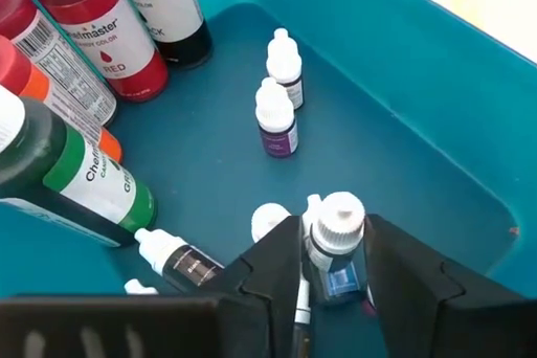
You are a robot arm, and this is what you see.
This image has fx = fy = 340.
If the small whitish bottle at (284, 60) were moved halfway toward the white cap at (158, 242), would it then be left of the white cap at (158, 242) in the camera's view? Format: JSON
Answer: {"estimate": "no"}
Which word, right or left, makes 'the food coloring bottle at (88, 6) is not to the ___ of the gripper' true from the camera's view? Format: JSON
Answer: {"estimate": "right"}
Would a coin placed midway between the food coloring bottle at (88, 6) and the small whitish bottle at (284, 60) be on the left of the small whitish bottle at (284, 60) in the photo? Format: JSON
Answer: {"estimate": "yes"}
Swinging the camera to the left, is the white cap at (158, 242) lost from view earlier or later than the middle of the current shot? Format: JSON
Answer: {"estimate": "later"}
